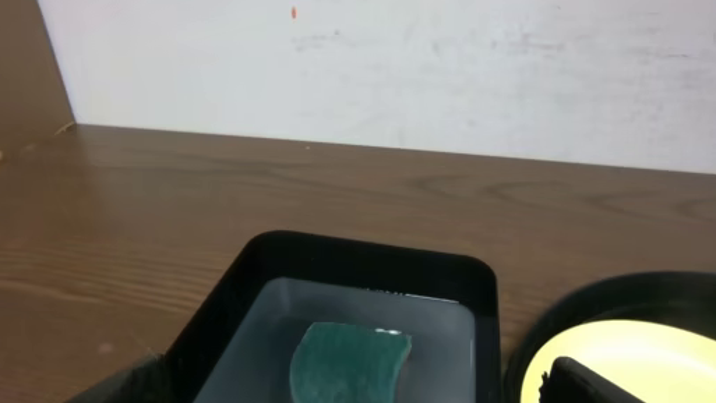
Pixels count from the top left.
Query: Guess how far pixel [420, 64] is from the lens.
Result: ~0.564m.
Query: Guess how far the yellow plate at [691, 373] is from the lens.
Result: ~0.285m.
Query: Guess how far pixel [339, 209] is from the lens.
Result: ~0.480m.
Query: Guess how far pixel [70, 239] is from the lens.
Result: ~0.423m.
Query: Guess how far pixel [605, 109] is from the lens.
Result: ~0.554m.
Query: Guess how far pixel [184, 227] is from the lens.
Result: ~0.442m.
